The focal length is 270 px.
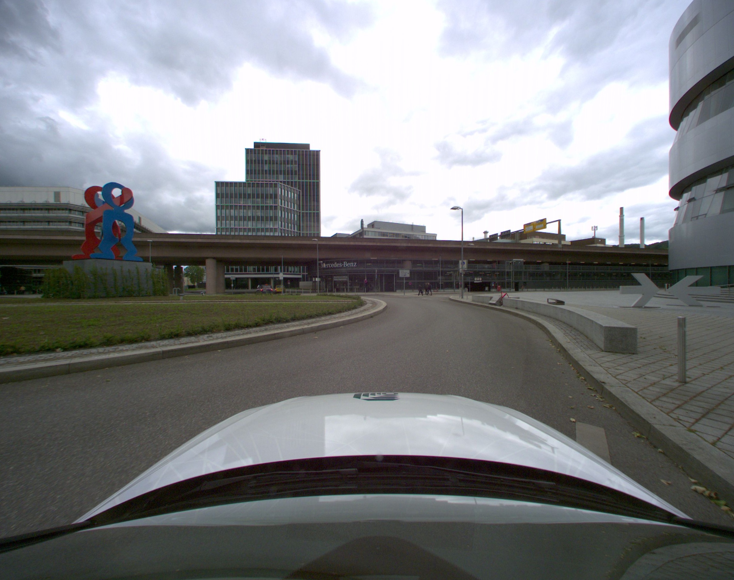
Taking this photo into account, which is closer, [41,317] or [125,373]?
[125,373]

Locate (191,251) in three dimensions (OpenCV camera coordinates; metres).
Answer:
(-37.84, -7.68, 57.51)

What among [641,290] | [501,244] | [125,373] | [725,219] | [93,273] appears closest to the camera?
[125,373]

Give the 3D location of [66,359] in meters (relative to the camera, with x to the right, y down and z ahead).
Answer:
(-5.79, 1.33, 5.20)

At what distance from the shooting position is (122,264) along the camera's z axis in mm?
17480

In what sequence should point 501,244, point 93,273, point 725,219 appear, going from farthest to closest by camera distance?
1. point 501,244
2. point 725,219
3. point 93,273

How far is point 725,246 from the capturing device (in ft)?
133

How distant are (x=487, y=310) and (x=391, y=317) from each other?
6648 millimetres

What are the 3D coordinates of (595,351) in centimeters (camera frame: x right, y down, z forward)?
(458, 127, 564)

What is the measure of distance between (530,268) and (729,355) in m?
70.2

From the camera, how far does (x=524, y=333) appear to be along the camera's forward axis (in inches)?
340

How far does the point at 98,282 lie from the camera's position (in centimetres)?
1624

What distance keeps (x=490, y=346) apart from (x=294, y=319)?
6553 mm

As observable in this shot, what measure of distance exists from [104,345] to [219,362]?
2954 millimetres

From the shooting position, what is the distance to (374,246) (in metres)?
62.3

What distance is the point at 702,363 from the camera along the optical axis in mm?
4655

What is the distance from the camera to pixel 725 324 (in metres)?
8.33

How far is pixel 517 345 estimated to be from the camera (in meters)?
6.90

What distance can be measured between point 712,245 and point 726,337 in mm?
56864

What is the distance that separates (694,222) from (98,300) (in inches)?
2962

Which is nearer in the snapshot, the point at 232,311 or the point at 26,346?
the point at 26,346

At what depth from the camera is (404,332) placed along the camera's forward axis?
8.60 metres

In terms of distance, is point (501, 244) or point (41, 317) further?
point (501, 244)
